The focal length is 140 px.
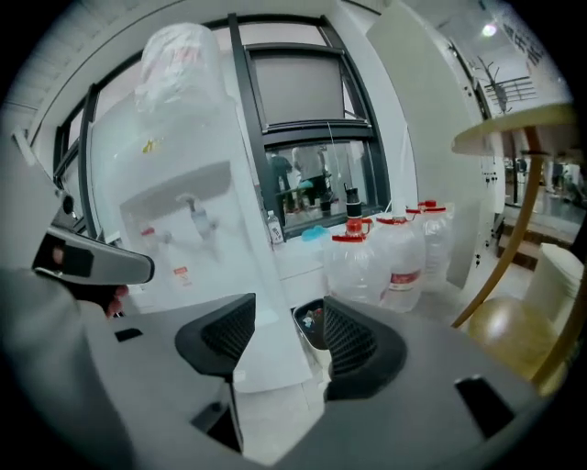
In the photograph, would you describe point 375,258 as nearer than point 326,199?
Yes

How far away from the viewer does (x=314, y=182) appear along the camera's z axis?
110.2 centimetres

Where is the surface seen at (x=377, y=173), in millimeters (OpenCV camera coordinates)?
(694, -485, 979)

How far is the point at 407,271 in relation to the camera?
0.500 metres

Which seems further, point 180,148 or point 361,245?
point 361,245

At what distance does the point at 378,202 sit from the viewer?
41.90 inches

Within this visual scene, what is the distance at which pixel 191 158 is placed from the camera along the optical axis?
0.582 feet

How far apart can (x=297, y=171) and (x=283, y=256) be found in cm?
69.8

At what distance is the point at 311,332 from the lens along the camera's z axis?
19.26 inches

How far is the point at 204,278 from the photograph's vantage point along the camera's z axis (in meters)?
0.255

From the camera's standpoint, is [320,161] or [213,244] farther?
[320,161]

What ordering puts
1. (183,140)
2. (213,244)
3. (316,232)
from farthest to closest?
(316,232), (213,244), (183,140)

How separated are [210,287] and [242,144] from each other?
0.285m

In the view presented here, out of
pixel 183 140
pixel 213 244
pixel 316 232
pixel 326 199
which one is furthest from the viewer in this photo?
pixel 326 199

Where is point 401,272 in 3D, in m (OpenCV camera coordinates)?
(0.479, 0.175, 0.506)

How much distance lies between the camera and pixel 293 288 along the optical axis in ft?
2.255

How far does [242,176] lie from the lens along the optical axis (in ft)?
0.677

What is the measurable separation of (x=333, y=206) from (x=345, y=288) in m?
0.848

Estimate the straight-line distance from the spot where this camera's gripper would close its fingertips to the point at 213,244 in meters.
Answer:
0.204

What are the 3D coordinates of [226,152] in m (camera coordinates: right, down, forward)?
(-0.105, -0.126, 0.190)

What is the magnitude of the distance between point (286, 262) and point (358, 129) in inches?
42.12

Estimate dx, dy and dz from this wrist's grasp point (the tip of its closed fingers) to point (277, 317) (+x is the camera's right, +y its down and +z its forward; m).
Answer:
(-0.026, 0.136, 0.175)

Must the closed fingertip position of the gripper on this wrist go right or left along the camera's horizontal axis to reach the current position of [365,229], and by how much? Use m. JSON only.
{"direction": "right", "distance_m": 0.297}

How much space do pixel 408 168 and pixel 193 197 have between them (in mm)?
1140

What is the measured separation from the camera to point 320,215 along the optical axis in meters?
1.171

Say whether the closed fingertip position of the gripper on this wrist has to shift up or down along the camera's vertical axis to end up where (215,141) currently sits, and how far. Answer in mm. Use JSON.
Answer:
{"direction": "up", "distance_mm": 197}

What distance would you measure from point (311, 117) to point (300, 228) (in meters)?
0.846
